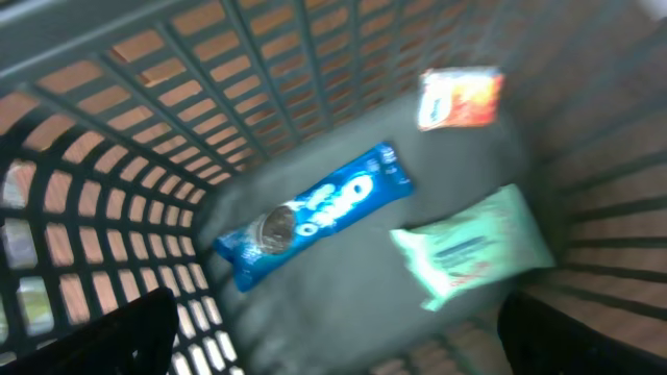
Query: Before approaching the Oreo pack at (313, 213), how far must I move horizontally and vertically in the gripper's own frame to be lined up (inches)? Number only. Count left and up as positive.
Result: +0.9, -3.8
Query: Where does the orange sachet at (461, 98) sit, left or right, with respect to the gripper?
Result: right
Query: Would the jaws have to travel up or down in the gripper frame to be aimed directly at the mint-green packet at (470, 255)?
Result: down
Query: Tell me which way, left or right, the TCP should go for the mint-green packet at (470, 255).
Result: right
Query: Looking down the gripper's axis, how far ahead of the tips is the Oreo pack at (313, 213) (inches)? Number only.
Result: 8.6
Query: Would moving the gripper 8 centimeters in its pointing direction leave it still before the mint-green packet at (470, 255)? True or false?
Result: True
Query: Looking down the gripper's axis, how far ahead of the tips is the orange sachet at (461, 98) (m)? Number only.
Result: 0.279
